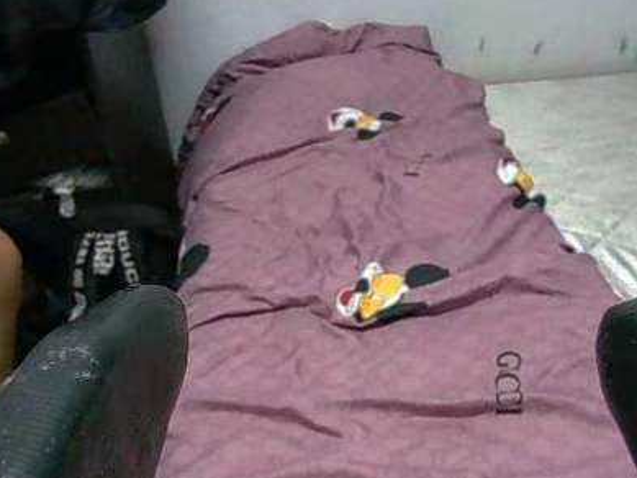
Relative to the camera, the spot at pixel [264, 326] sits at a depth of 69.3 centimetres.
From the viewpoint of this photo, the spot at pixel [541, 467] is 48.7 centimetres away.
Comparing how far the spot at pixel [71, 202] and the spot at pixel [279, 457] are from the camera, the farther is the spot at pixel [71, 202].
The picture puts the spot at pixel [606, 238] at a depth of 80.7 centimetres.
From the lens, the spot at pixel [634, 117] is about 115.8 centimetres away.
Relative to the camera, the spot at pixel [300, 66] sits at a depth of 123.9 centimetres.
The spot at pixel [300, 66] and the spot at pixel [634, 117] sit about 60.0 centimetres from each other.
